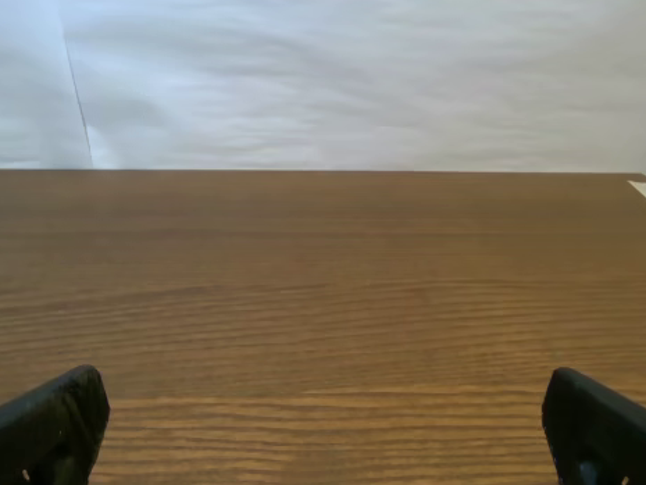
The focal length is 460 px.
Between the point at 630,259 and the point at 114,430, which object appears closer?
the point at 114,430

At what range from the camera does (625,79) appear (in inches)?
23.61

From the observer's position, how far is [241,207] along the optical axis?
53.3cm

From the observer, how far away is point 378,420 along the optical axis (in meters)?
0.29

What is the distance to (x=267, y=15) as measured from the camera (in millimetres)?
523

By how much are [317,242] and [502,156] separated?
0.33 metres

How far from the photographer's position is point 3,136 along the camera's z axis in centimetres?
57.0

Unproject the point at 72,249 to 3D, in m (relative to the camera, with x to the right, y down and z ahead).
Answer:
(-0.245, 0.007, 0.444)

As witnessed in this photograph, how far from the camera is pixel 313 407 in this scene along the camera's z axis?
0.985 ft

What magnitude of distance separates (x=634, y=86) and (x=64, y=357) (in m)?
0.73

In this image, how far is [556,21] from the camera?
552 millimetres

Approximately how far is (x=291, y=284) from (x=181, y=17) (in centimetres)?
33.7

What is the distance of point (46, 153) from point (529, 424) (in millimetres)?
618

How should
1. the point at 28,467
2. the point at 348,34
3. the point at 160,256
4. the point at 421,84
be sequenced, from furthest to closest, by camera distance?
the point at 421,84, the point at 348,34, the point at 160,256, the point at 28,467

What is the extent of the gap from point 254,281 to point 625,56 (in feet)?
1.82

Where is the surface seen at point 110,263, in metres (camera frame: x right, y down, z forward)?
(-0.200, 0.020, 0.427)

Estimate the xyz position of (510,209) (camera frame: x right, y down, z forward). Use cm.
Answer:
(23.3, -4.1, 56.4)

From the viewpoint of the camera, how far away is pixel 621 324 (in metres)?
0.39

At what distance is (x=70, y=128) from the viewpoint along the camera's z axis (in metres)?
0.57

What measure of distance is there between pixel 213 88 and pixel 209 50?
0.142 ft

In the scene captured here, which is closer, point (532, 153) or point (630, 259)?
point (630, 259)

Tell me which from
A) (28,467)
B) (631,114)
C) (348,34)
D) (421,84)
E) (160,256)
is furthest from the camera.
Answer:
(631,114)

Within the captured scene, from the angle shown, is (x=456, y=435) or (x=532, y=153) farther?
(x=532, y=153)
